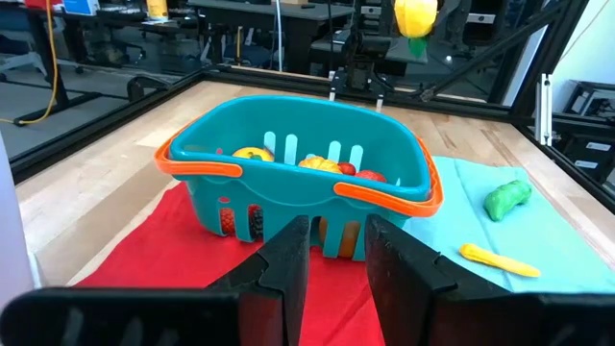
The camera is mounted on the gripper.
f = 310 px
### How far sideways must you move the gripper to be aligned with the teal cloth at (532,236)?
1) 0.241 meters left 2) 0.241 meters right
2)

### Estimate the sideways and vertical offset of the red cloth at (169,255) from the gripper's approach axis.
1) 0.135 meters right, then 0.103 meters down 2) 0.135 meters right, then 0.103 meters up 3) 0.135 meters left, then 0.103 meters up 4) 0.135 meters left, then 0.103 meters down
4)

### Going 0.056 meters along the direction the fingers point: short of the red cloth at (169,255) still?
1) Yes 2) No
1)

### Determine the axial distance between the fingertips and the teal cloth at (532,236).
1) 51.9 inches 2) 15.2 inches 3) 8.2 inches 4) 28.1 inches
3)

